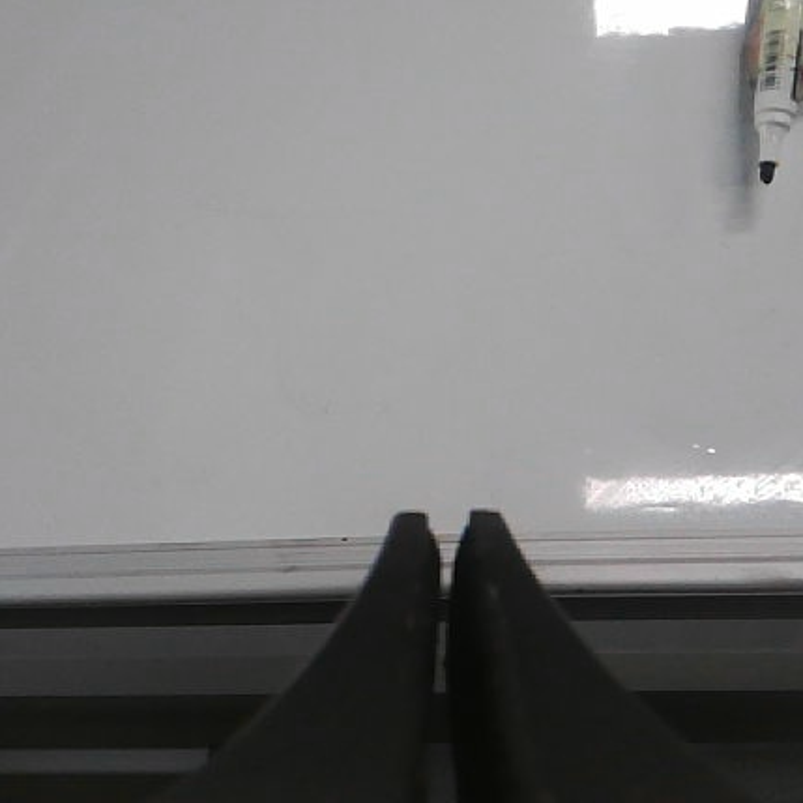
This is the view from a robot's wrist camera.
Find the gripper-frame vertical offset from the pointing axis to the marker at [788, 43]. 46 mm up
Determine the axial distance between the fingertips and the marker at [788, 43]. around 252 mm
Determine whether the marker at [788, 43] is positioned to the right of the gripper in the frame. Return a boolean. true
